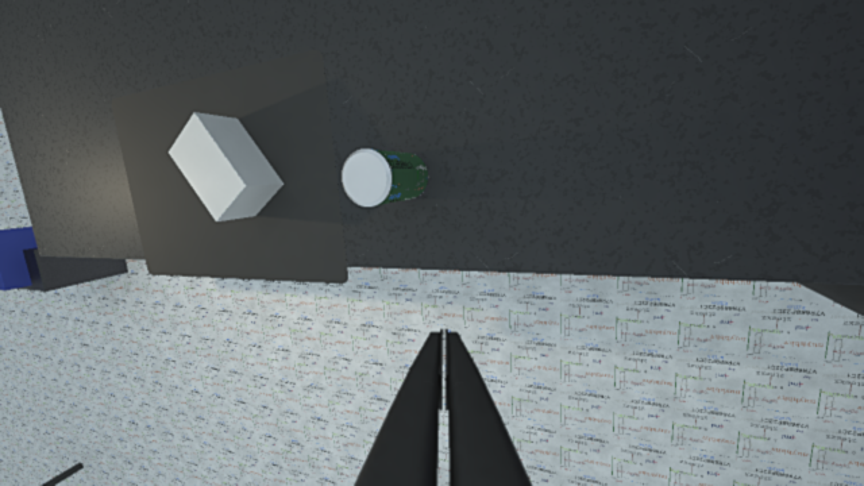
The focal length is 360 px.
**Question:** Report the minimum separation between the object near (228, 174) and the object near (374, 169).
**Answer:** About 19.9 cm

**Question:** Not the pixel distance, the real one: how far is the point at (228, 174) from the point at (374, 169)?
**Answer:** About 28.1 cm

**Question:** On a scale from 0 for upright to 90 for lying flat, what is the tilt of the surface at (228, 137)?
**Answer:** About 0 deg

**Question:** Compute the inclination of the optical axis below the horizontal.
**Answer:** About 66 deg

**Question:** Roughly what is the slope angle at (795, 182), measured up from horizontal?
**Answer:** About 0 deg

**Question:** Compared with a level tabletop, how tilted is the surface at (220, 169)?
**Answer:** About 0 deg

